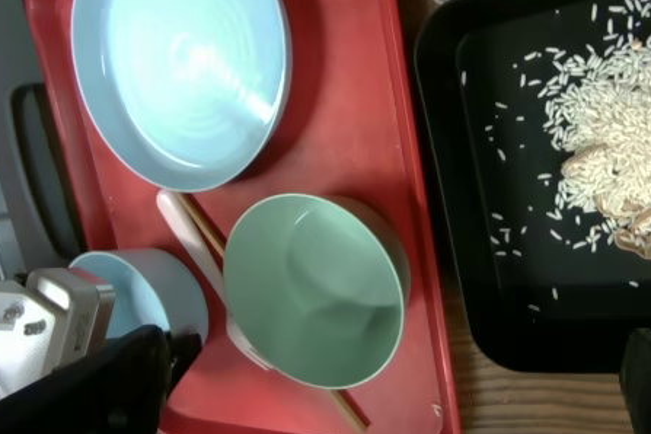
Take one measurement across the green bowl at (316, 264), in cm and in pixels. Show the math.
True size: about 11.2 cm
Edges: (306, 383), (324, 199)
Size in the image = sqrt((324 - 306)^2 + (383 - 199)^2) = 185 px
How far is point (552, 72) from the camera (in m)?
0.241
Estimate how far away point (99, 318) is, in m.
0.255
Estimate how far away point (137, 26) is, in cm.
33.7
